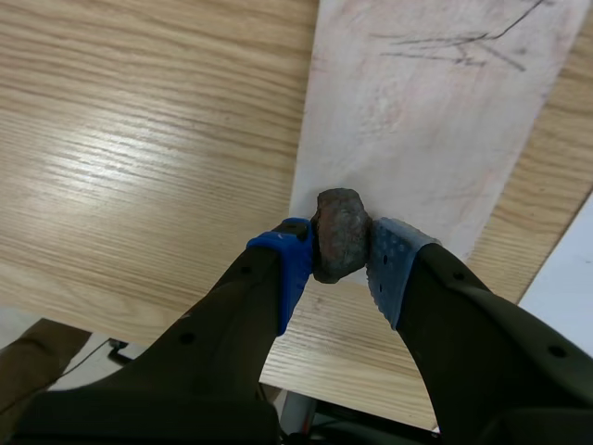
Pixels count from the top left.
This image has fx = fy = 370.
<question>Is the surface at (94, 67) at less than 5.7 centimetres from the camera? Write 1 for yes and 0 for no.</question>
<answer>0</answer>
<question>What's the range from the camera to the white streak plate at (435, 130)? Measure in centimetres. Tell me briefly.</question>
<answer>The camera is 9.9 centimetres from the white streak plate at (435, 130).</answer>
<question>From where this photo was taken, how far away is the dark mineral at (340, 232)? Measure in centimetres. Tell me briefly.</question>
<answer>That's 12.6 centimetres.</answer>
